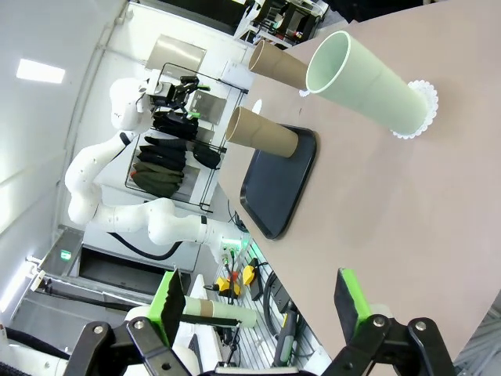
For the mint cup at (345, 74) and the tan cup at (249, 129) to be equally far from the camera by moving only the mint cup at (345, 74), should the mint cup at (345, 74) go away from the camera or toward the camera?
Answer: away from the camera
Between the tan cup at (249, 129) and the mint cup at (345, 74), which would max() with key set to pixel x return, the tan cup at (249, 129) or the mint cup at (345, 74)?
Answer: the mint cup
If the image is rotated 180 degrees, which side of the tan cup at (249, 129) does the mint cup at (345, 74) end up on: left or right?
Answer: left
